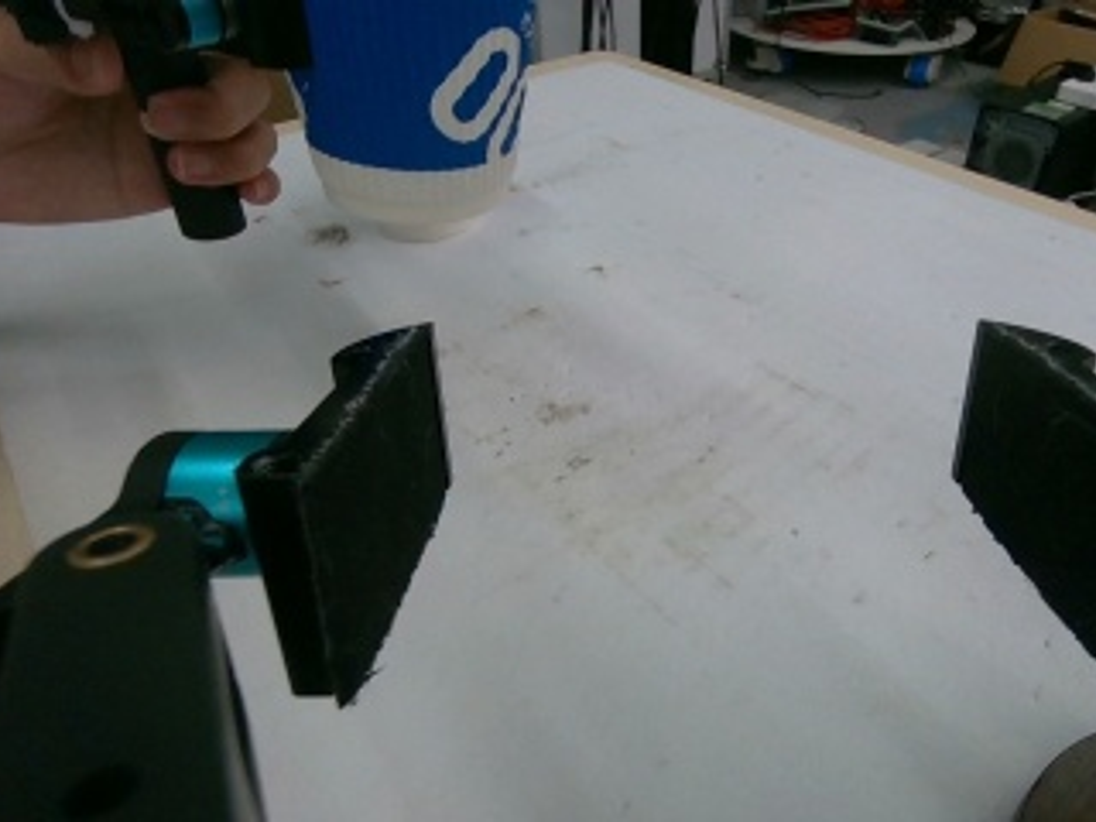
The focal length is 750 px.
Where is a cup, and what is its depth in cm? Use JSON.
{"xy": [409, 87], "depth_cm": 18.8}
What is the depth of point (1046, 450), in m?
0.092
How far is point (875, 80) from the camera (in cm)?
291.2
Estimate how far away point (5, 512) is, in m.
0.262
